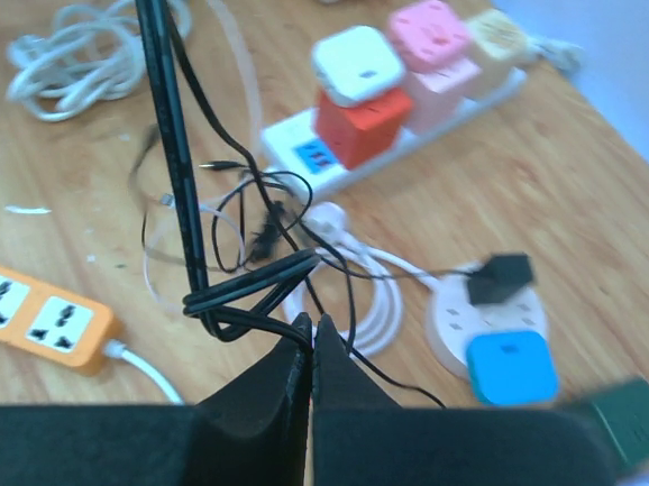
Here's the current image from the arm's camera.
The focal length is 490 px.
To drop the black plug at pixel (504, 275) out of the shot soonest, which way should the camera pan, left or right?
left
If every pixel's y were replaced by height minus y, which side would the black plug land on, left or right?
right
